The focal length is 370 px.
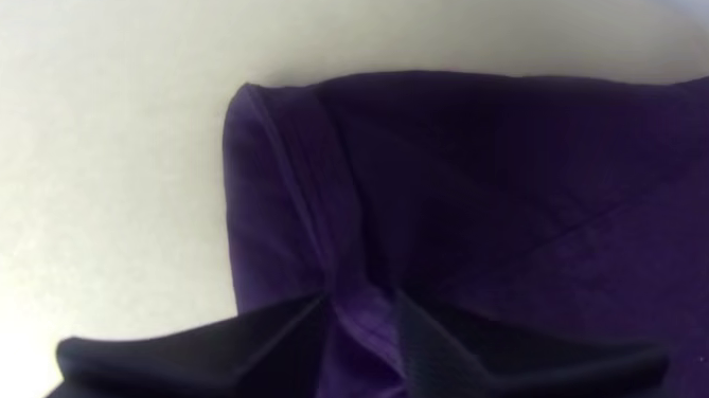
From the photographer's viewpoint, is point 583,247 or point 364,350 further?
point 583,247

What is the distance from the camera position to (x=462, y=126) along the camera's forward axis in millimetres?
154

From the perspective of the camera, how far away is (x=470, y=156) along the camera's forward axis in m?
0.152

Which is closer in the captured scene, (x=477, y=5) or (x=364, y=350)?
(x=364, y=350)

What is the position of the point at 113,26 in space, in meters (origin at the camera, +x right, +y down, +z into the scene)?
(-0.119, -0.086, 0.138)

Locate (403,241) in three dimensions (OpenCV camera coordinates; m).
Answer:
(0.018, 0.016, 0.136)

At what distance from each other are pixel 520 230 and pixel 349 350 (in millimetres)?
91

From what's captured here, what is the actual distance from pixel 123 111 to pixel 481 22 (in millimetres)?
189

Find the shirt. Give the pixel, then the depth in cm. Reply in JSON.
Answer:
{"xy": [567, 211], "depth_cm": 16.0}

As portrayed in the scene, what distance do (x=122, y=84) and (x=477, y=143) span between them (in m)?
0.160

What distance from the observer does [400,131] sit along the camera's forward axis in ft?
0.484

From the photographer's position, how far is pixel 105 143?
4.89 inches

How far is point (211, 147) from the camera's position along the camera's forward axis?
0.438 ft

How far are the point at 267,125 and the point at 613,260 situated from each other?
0.604 feet

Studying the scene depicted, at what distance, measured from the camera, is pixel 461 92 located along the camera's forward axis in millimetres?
157

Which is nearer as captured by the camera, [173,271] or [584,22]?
[173,271]

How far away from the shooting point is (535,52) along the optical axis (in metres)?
0.187

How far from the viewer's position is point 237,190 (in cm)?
12.7
